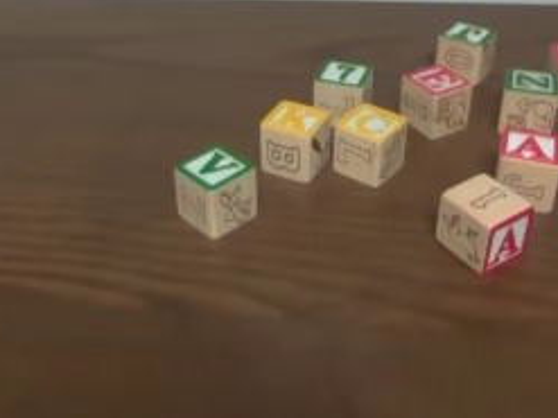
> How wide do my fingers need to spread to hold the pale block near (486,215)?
4.6 cm
